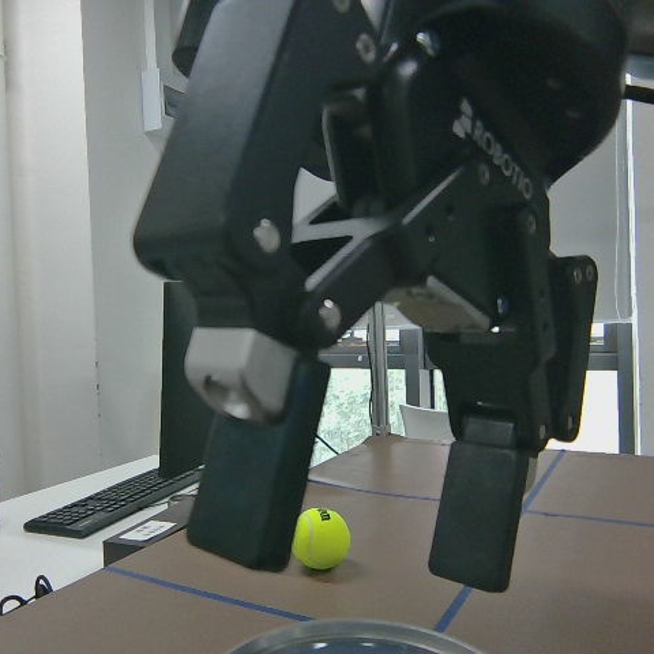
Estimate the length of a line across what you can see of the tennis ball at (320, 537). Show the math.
Actual size: about 6.5 cm
Edges: (320, 508), (320, 568)
Apparent size = 568 - 508 = 60 px
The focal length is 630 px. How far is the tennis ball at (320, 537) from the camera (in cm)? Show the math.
Depth = focal length * actual size / apparent size = 630 * 6.5 / 60 = 68.2 cm
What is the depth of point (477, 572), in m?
0.171
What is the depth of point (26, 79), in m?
2.391
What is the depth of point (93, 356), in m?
2.302
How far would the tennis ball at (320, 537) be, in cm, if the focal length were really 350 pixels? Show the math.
Depth = focal length * actual size / apparent size = 350 * 6.5 / 60 = 37.9 cm
